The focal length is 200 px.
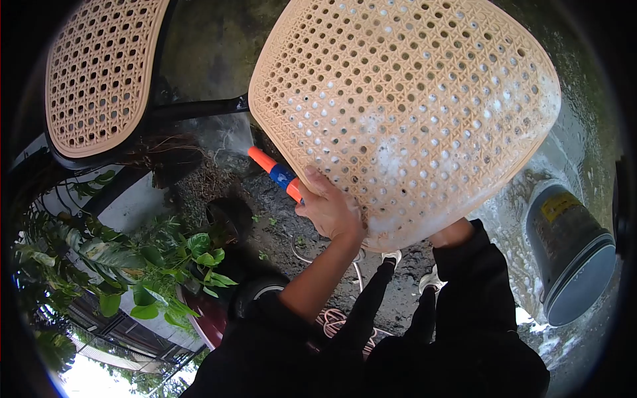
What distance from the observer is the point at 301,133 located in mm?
276

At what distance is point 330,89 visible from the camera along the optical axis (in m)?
0.236

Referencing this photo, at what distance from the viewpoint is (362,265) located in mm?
1060

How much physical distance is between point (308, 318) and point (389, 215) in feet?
0.540

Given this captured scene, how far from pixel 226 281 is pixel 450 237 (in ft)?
3.773

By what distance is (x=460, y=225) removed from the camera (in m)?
0.249

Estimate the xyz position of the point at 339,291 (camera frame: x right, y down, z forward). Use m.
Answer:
(0.149, 0.569, 1.298)

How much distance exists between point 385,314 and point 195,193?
192.7 cm

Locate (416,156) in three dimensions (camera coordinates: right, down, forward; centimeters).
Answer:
(11.6, -6.1, 21.3)

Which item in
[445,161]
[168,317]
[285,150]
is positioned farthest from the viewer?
[168,317]

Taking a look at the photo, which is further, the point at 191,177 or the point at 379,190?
the point at 191,177

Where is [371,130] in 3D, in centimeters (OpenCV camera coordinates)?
(6.6, -9.5, 23.1)

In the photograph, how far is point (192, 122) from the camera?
3.026 feet

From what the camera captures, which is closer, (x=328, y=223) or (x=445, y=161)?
(x=445, y=161)

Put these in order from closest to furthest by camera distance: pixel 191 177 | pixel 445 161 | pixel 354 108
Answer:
pixel 445 161
pixel 354 108
pixel 191 177

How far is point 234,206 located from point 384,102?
1102mm

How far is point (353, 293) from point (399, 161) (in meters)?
1.177

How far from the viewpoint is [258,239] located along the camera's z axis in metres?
1.454

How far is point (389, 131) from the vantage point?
22.0cm

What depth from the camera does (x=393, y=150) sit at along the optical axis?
225 millimetres

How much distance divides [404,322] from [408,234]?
119.1 cm

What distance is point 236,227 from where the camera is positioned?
1.178m

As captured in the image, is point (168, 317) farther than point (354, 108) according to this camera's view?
Yes
